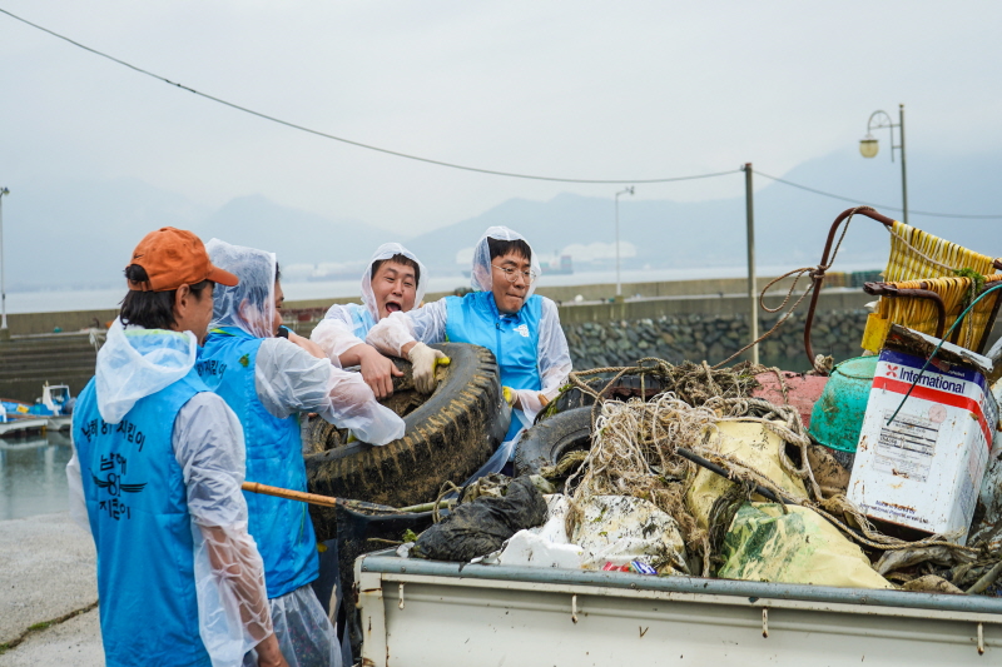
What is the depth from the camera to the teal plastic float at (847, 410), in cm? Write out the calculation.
Edges: (855, 357), (832, 449)
True size across the line of sight ≈ 33.7 cm
Apparent size = sqrt((855 - 832)^2 + (449 - 357)^2) = 95 px
Focal length ≈ 790 px
Distance from the camera = focal length * true size / apparent size = 790 * 33.7 / 95 = 280.2 cm
